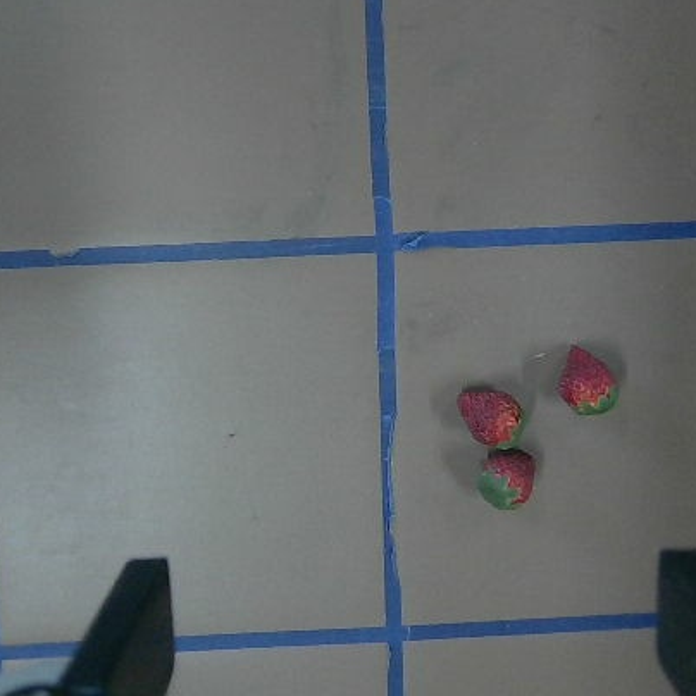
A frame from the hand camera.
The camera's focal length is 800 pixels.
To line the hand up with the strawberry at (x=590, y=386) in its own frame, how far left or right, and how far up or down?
right: 11.8 cm; down: 2.8 cm

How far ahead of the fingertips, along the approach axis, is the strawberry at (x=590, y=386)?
28.2 cm

